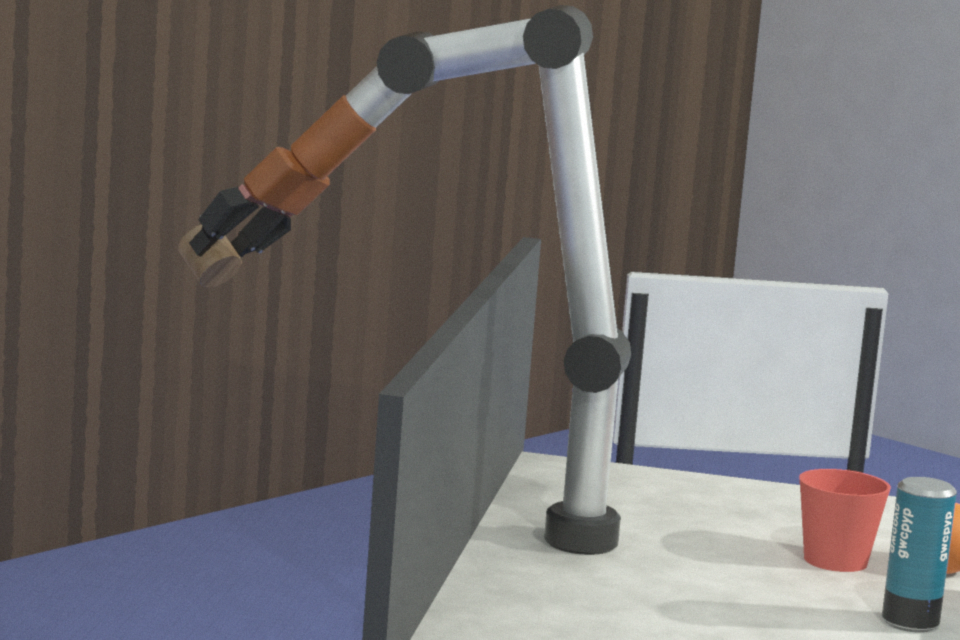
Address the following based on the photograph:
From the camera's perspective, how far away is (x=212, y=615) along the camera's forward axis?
4344mm

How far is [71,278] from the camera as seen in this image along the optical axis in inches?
178.71

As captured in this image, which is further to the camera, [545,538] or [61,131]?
[61,131]

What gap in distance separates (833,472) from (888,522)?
0.156 m

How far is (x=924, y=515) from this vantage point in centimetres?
201.6

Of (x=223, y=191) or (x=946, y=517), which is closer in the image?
(x=946, y=517)

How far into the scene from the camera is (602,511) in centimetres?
220.0

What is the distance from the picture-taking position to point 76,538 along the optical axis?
4.689 metres

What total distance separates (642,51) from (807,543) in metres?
3.705

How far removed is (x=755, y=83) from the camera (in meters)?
6.202

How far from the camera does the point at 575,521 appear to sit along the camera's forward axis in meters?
2.182

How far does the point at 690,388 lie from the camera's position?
3.627 metres

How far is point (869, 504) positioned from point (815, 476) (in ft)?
0.273

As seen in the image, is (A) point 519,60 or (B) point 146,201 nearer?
(A) point 519,60

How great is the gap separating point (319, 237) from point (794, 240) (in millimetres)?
1663

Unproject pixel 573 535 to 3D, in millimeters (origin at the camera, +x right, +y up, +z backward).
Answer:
(91, -209, -2183)

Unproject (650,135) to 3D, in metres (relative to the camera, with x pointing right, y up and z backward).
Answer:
(0.447, 0.484, -5.899)
